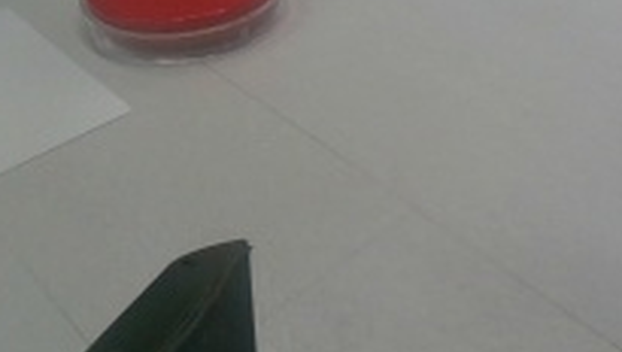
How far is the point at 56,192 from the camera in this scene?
0.21m

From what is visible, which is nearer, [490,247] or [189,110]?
[490,247]

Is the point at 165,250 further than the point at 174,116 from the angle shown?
No

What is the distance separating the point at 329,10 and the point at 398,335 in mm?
164

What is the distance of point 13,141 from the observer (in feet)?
0.77

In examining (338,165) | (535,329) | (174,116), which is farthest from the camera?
(174,116)

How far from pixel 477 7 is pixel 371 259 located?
0.476 ft

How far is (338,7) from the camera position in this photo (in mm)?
285

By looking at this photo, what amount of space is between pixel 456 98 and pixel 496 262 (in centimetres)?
7.7

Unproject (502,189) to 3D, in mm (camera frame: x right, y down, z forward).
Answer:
(58, 4, 195)

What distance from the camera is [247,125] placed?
230 mm

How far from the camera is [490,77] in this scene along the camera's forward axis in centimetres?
24.0

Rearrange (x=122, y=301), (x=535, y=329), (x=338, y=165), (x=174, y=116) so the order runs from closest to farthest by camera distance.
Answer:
(x=535, y=329) → (x=122, y=301) → (x=338, y=165) → (x=174, y=116)

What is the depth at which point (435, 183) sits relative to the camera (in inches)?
7.89

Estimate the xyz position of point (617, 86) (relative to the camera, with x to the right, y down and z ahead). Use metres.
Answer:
(0.111, -0.033, 0.230)

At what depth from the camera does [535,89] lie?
23.2cm

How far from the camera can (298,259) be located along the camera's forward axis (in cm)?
18.3

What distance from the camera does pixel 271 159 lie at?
216 millimetres

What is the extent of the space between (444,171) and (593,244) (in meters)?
0.05

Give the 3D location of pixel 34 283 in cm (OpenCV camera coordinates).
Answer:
(-7.3, 2.9, 18.6)

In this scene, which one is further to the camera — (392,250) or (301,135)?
(301,135)

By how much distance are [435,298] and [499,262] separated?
22 millimetres

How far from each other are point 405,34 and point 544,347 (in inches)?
5.90
